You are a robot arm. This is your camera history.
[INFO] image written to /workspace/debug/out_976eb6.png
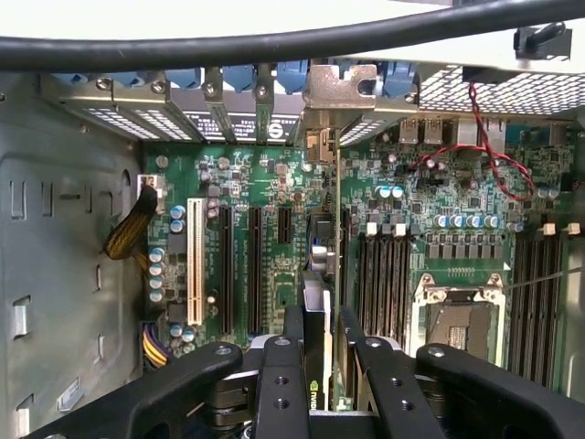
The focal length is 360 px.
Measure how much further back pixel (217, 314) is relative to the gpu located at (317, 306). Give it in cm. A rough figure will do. 11
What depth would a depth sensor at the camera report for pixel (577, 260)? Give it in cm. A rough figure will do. 28
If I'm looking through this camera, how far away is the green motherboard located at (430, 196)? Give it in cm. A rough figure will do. 27
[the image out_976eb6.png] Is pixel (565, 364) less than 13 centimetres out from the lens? No
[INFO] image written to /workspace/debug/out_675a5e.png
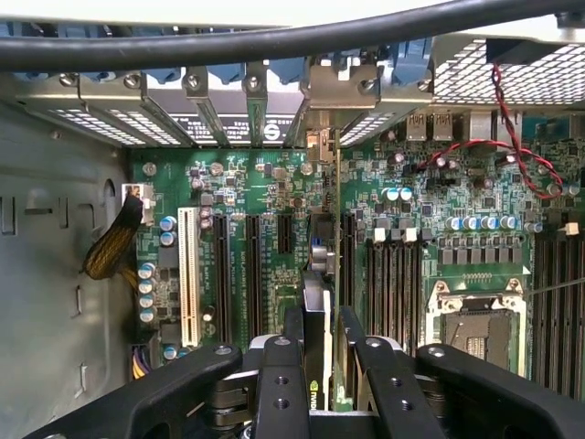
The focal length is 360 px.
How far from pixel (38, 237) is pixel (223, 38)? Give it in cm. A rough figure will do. 12
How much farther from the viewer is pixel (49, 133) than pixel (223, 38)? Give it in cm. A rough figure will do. 7
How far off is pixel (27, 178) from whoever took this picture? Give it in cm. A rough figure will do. 13
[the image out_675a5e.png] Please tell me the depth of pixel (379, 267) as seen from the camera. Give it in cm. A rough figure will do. 24
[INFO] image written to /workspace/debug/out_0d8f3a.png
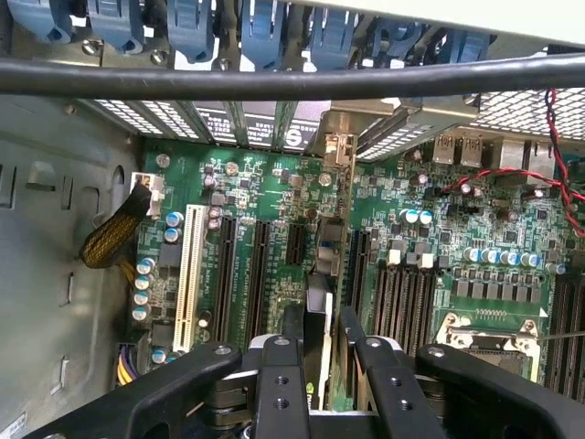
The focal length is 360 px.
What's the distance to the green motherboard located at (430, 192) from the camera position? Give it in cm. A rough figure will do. 23
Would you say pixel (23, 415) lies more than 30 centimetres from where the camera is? No
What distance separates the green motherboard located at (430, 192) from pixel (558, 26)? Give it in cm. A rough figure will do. 16
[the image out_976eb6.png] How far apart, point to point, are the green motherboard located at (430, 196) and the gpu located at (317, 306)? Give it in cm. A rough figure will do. 16
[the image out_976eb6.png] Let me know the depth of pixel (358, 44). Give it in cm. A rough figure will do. 9
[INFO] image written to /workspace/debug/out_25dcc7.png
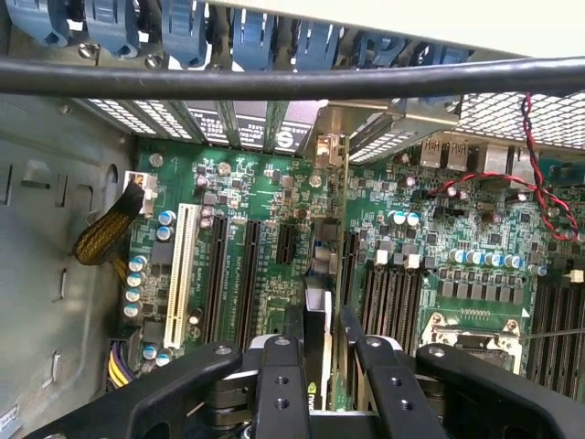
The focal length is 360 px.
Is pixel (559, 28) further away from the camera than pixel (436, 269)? No
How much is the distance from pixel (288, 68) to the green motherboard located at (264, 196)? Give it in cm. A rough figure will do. 12
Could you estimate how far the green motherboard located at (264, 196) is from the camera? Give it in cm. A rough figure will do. 23
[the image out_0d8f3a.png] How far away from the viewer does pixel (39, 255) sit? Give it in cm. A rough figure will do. 14
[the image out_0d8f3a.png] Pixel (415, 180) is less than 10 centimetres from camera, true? No
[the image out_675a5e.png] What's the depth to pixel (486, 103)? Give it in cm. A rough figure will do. 21
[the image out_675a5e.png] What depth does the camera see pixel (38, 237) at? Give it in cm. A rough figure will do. 14
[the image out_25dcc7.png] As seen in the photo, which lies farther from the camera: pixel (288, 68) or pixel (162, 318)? pixel (162, 318)
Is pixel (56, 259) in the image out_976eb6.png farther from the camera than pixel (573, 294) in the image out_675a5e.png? No
